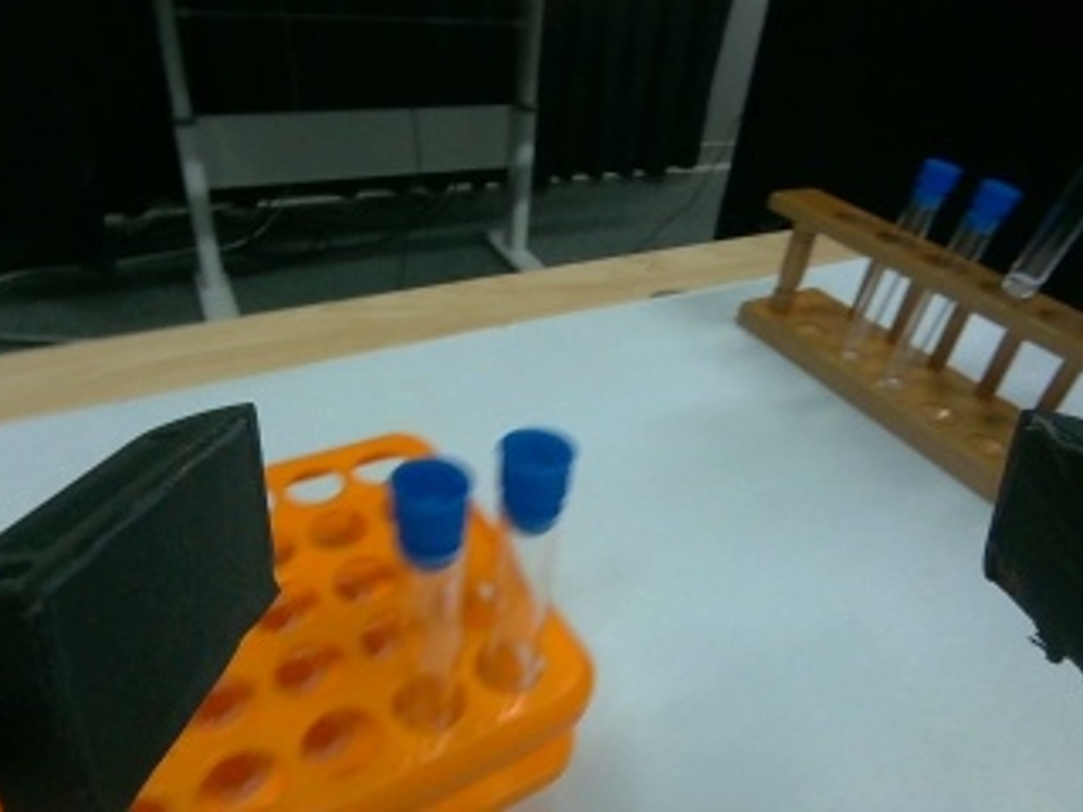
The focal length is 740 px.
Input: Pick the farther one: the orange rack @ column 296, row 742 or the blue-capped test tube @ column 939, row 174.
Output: The blue-capped test tube.
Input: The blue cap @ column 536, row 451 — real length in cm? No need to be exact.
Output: 2 cm.
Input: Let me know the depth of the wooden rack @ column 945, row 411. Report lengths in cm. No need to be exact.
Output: 38 cm.
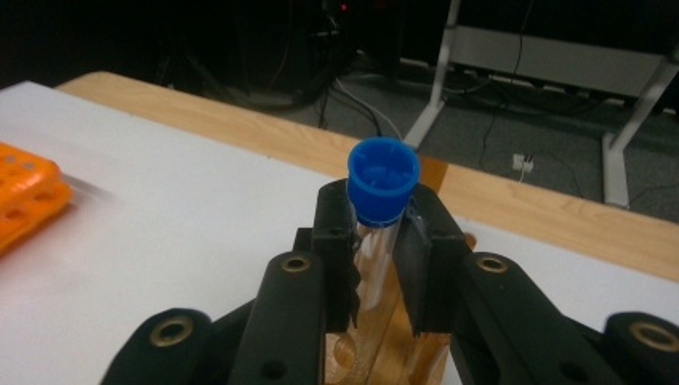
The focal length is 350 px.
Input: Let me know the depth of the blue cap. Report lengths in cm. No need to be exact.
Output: 7 cm.
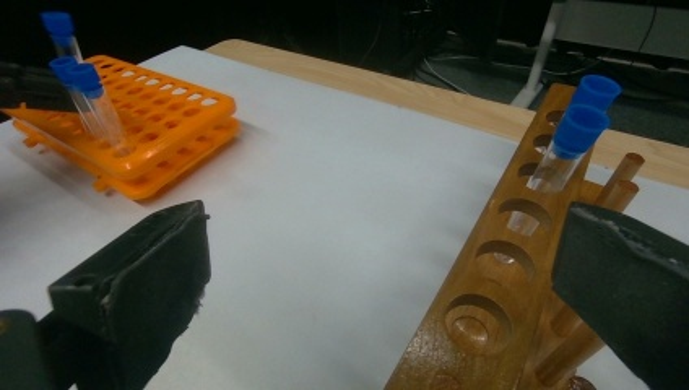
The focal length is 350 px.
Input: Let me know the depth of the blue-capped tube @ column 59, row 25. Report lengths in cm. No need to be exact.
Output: 23 cm.
